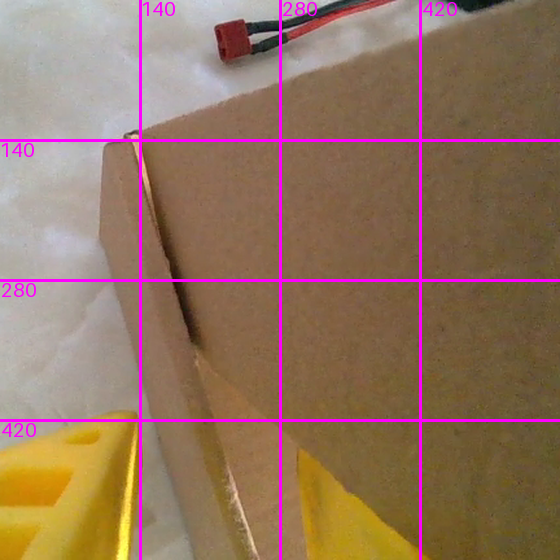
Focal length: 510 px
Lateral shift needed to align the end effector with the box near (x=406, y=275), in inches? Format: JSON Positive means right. {"right_in": 0.7}
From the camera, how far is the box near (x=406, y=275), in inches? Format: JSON {"value_in": 1.8}
